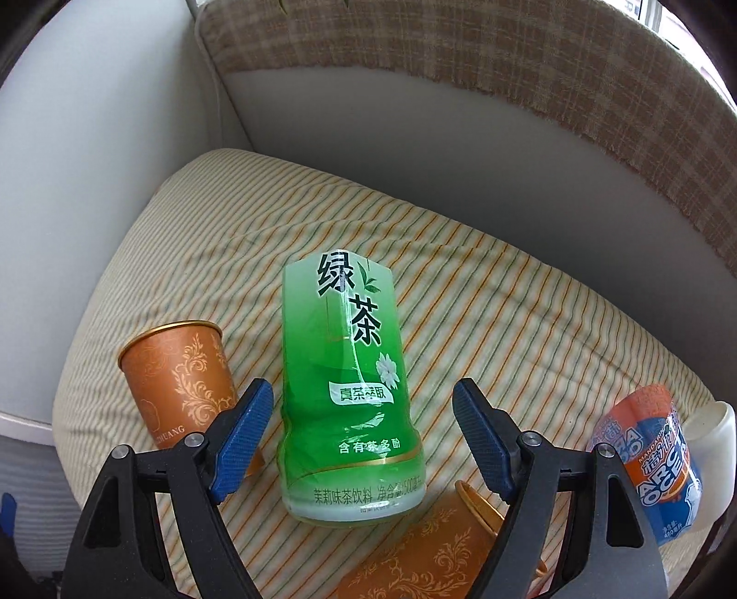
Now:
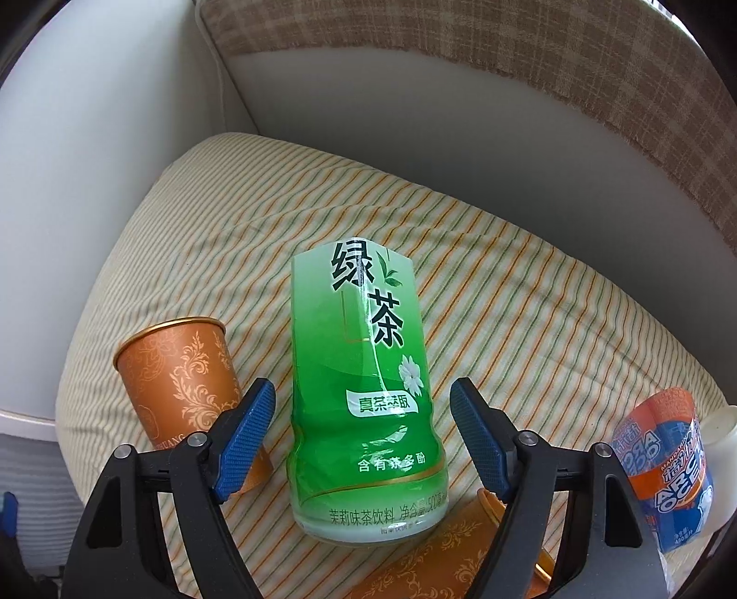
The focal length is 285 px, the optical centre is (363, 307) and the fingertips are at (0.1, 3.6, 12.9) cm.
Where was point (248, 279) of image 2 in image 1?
[242, 288]
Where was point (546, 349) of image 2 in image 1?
[522, 350]
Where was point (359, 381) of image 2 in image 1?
[340, 373]
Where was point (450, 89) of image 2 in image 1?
[433, 108]
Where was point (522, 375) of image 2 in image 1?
[498, 375]
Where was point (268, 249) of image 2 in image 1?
[262, 261]
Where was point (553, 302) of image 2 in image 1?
[528, 306]
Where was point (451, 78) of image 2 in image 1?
[434, 97]
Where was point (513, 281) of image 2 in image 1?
[489, 288]
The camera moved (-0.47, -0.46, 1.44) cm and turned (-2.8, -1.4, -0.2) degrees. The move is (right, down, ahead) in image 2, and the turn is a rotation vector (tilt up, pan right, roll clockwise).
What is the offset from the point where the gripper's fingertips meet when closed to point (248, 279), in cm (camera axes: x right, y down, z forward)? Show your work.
In image 1: (242, 288)
Lens distortion: small
Corrected for the turn = (242, 288) rotated by (2.8, 1.4, 0.2) degrees = (250, 274)
Shift in y = 274 - 279 = -5 px, too small to triangulate
Depth by eye ~ 17.8 cm
Right of the camera ~ -7.7 cm
Down from the camera ~ -1.8 cm
From the fingertips = (right, down, depth) - fingertips = (-7.7, -1.8, 17.8) - (0.1, 3.6, 12.9) = (-7.8, -5.4, 4.9) cm
Would closing now pinch that exact spot? no
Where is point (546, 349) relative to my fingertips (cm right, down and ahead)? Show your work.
In image 1: (522, 350)
Lens distortion: too large to triangulate
Depth by eye ~ 13.8 cm
Right of the camera ~ 10.6 cm
Down from the camera ~ 2.4 cm
From the fingertips = (right, down, depth) - fingertips = (10.6, 2.4, 13.8) - (0.1, 3.6, 12.9) = (10.5, -1.2, 0.9) cm
Would closing now pinch that exact spot? no
